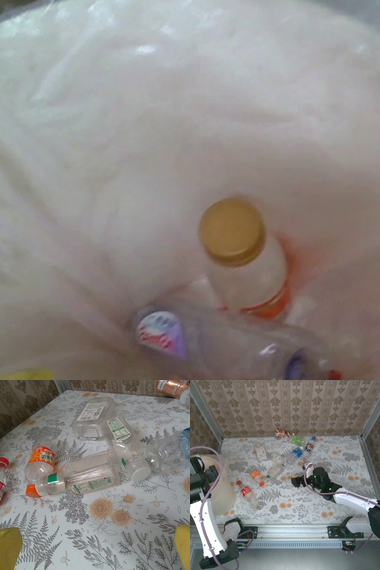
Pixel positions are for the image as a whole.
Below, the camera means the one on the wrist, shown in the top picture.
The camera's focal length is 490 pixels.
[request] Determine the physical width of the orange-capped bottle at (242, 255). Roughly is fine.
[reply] 0.05 metres
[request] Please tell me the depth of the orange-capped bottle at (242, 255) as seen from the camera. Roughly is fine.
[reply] 0.29 metres
